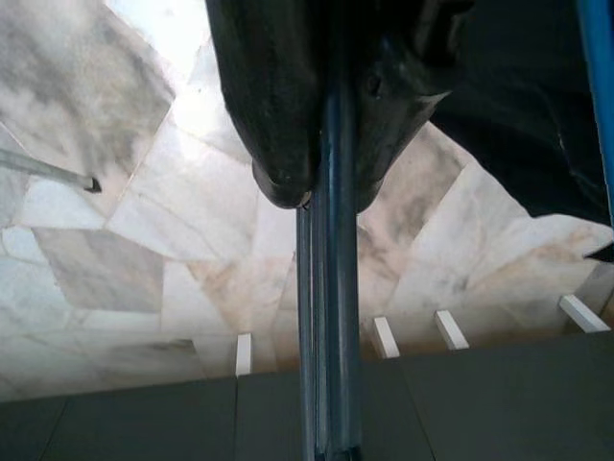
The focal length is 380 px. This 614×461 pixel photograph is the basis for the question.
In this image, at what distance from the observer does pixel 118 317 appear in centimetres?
104.0

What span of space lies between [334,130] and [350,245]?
0.062ft

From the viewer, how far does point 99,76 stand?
0.714 m

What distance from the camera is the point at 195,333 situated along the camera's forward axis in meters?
1.109

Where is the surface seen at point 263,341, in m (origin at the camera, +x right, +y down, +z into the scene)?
(-0.134, 0.319, 1.166)

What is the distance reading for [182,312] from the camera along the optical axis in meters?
1.060

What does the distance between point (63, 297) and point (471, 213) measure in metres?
1.079

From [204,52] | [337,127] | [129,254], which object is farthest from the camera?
[129,254]

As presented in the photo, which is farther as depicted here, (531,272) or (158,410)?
(531,272)

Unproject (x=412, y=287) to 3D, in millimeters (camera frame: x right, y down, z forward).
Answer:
(302, 147, 1104)

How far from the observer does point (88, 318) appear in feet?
3.379

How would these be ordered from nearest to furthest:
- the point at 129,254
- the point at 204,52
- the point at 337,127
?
the point at 337,127, the point at 204,52, the point at 129,254

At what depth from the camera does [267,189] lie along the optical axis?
79 millimetres

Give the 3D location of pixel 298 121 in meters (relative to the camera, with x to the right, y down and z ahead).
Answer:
(-0.001, -0.018, 0.061)

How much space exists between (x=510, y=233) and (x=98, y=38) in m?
1.061

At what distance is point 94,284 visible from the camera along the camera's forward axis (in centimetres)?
97.5

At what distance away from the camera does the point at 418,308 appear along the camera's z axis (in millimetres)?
1155

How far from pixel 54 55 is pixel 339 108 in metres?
0.838

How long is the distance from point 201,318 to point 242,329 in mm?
123

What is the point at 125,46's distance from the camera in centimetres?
69.2

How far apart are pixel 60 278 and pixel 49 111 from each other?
0.423 metres

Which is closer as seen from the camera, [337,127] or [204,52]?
[337,127]
